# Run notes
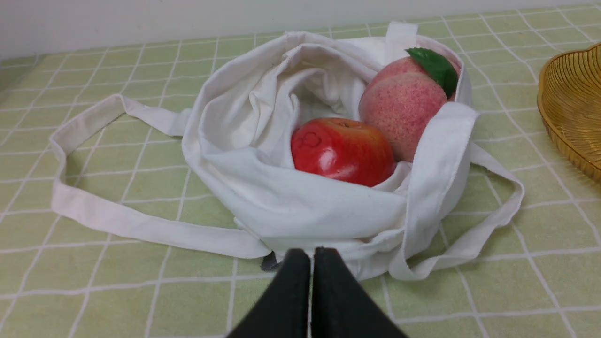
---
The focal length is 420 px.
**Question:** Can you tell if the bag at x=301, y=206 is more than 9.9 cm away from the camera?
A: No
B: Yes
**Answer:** B

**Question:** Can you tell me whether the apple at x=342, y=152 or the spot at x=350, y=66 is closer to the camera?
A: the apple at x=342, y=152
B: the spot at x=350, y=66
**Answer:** A

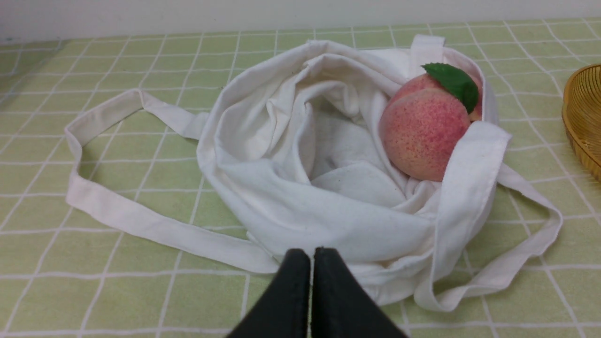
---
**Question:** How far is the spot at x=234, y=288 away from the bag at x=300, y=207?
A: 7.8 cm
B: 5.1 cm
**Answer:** A

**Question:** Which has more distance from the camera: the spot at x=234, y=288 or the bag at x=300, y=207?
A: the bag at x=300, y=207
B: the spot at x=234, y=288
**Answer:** B

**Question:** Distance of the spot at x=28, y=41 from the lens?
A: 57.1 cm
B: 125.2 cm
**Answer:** A

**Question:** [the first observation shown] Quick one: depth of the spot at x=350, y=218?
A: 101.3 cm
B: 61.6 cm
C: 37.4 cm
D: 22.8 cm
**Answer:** D

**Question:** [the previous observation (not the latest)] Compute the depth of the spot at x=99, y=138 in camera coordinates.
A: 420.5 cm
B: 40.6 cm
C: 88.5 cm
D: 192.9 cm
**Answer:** B

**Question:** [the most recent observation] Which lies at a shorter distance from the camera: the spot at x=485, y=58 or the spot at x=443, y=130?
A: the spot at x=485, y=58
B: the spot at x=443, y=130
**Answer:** B

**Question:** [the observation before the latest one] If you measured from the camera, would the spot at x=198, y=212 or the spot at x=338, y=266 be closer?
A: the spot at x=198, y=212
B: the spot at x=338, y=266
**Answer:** B

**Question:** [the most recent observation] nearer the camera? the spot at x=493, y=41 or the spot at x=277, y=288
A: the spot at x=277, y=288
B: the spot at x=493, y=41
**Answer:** A

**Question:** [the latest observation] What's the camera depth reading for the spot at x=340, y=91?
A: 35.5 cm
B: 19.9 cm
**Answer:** A

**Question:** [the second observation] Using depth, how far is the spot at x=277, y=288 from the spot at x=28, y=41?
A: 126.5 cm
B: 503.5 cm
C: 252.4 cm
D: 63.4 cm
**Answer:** D

